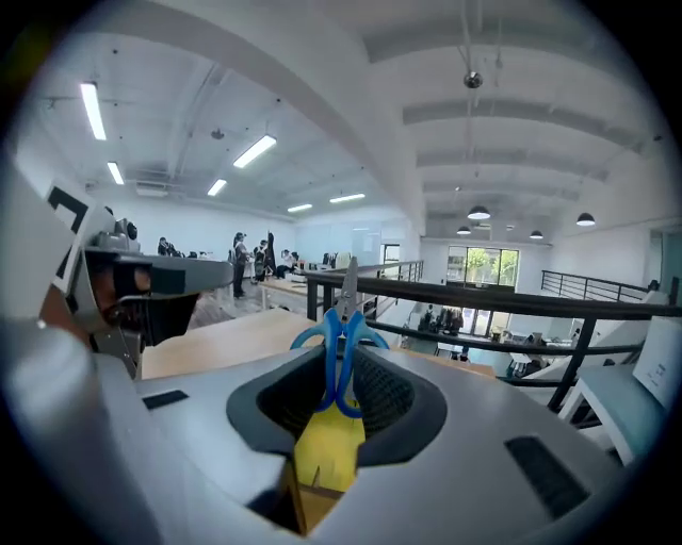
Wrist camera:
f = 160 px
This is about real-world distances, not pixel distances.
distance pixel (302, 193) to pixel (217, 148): 3.59 metres
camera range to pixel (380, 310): 2.38 metres
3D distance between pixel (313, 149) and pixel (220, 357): 4.58 metres
